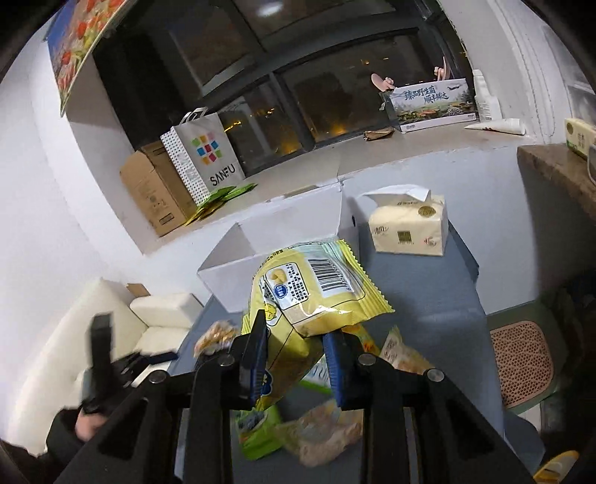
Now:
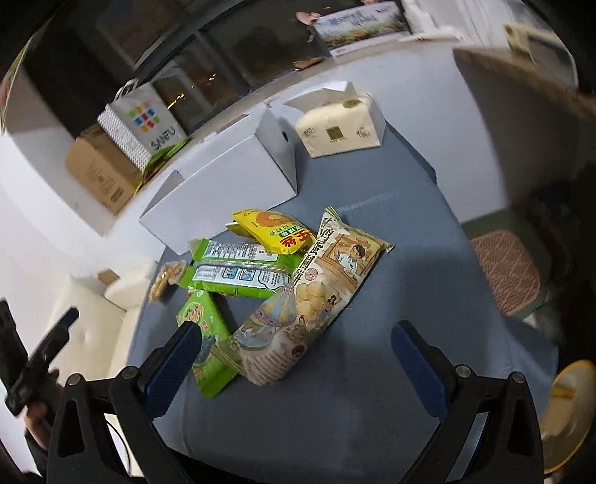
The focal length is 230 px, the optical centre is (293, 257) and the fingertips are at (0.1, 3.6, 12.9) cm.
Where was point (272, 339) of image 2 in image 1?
[330, 436]
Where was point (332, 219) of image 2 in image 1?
[397, 343]
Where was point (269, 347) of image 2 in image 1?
[326, 441]
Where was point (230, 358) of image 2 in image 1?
[282, 438]
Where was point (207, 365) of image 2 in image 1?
[253, 434]
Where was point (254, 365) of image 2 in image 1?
[310, 452]
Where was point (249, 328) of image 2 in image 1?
[310, 423]
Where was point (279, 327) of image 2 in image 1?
[338, 427]
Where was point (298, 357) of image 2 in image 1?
[345, 449]
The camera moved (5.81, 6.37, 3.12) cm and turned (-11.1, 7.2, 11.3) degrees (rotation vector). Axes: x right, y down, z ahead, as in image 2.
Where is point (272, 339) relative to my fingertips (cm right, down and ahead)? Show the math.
Same point in image 1: (330, 436)
Lens distortion: too large to triangulate
Depth ≈ 17.1 cm
Right of the camera ≈ -1.7 cm
Down from the camera ≈ 6.4 cm
Offset = (right, down, depth) - fingertips = (-1.7, 6.4, 17.1) - (0.1, 3.6, 12.9) = (-1.8, 2.8, 4.2) cm
Between the fingers? no
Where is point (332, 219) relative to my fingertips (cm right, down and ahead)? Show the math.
Same point in image 1: (397, 343)
Lens distortion: too large to triangulate
Depth ≈ 21.4 cm
Right of the camera = (x - centre x) · depth / focal length = (332 - 293) · 21.4 / 230 = 3.6 cm
Down from the camera = (y - centre y) · depth / focal length = (219 - 257) · 21.4 / 230 = -3.5 cm
Offset = (right, down, depth) - fingertips = (3.6, -3.5, 21.4) - (0.1, 3.6, 12.9) = (3.5, -7.1, 8.5) cm
Between the fingers? no
